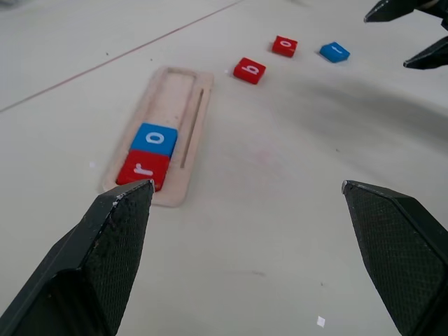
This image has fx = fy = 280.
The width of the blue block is 3.3cm.
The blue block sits 35.5cm from the camera.
